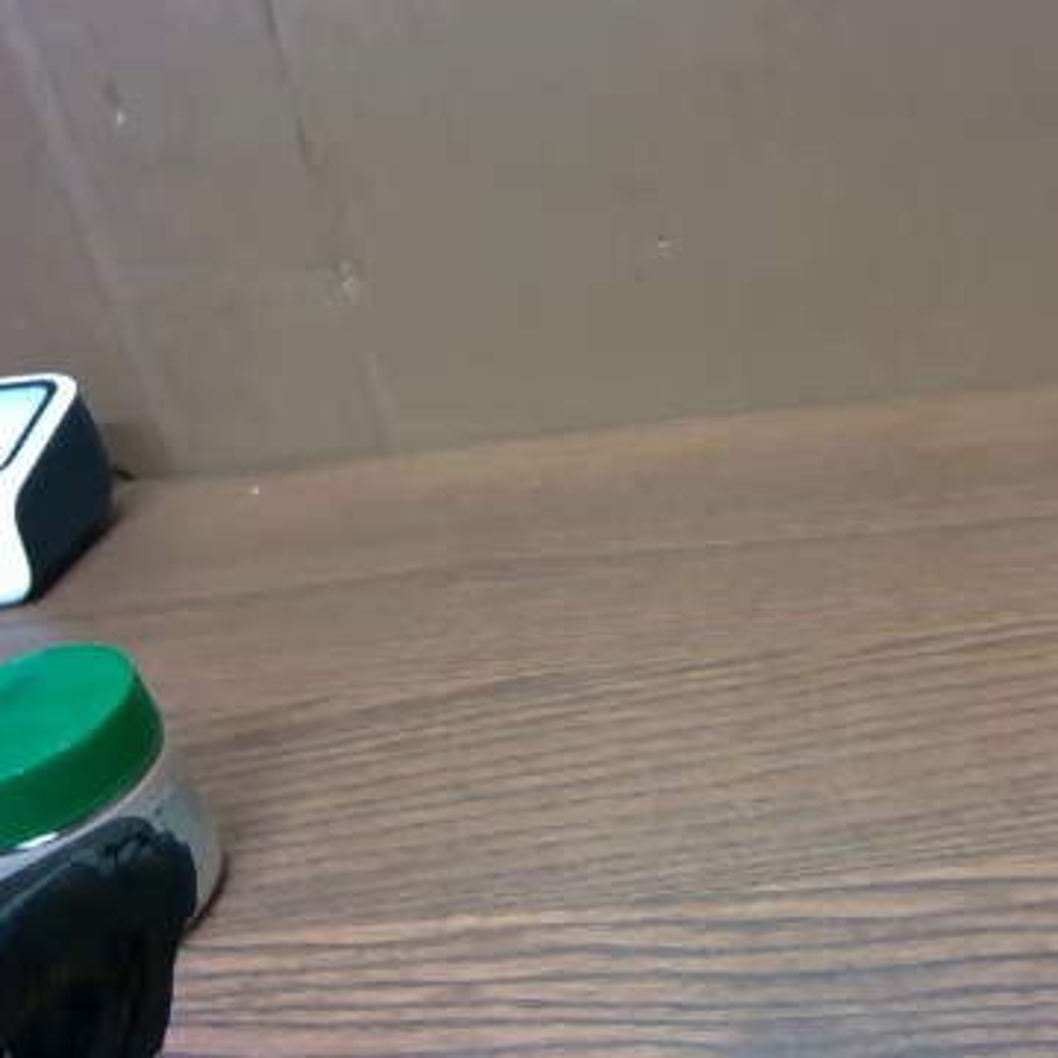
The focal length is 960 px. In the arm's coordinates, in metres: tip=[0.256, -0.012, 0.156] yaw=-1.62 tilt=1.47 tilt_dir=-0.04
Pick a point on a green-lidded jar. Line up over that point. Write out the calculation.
Green-lidded jar: pixel (30, 759)
Spot straight below the gripper: below the image
Error right in the image ≈ -0.187 m
Error up in the image ≈ 0.125 m
Image right, in the arm's axes = (cos(yaw), sin(yaw)) = (cos(-1.62), sin(-1.62)) = (-0.049, -0.999)
Image up, in the arm's axes = (-sin(yaw), cos(yaw)) = (0.999, -0.049)
Move = error right × image right + error up × image up = -0.187 × (-0.049, -0.999) + 0.125 × (0.999, -0.049) = (0.134, 0.181) m
Target = tip + move = (0.256, -0.012) + (0.134, 0.181) = (0.390, 0.169) m
Distance to move = √(0.134² + 0.181²) = 0.225 m
Lined up before moving (within 0.02 m)? 0.225 ≥ 0.02, so no
